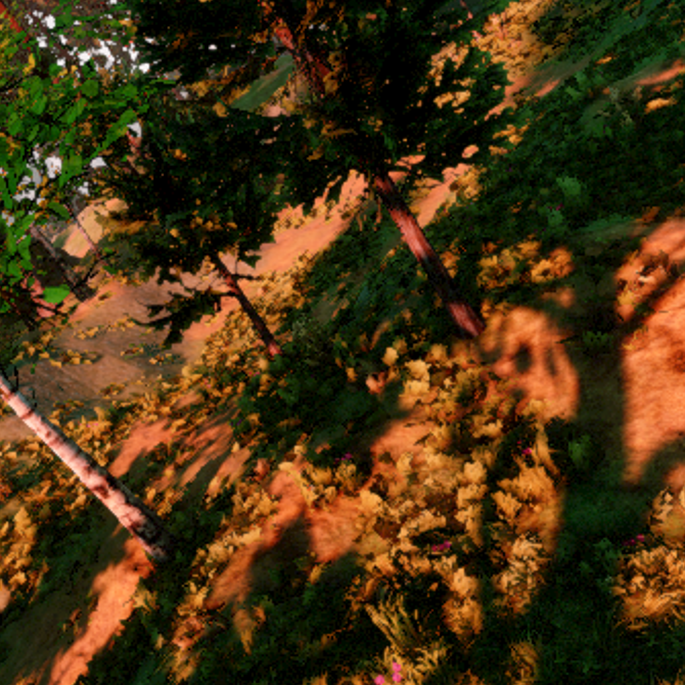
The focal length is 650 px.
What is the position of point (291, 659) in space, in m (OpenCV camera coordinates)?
(-0.42, 2.41, 4.94)

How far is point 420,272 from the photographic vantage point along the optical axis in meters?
8.24

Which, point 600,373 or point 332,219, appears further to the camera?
point 332,219

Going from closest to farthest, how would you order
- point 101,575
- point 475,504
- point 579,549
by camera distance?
point 579,549 → point 475,504 → point 101,575

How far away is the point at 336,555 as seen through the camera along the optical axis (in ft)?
19.1

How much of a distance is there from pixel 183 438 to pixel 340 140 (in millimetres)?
7280

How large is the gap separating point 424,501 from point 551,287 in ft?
8.71

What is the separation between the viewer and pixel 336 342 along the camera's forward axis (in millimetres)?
8849

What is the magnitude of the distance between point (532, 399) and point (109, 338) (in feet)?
47.4

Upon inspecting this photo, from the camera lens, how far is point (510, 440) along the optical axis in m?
5.98

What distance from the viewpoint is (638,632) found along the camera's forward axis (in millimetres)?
4136

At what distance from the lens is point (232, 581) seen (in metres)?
5.99

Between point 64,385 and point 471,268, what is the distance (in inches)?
457

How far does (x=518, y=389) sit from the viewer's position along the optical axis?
21.5 feet

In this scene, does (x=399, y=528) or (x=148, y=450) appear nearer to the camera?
(x=399, y=528)

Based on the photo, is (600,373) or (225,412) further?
(225,412)

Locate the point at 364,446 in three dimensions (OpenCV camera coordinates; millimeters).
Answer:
(185, 1092, 6929)

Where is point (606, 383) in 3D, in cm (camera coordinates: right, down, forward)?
(217, 35, 594)

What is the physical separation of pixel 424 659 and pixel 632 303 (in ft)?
11.9

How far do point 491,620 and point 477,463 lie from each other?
1.50 metres

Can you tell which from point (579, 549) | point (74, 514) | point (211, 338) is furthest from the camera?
point (211, 338)

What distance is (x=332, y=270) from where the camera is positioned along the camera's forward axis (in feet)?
57.2

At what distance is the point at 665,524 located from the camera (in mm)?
4511
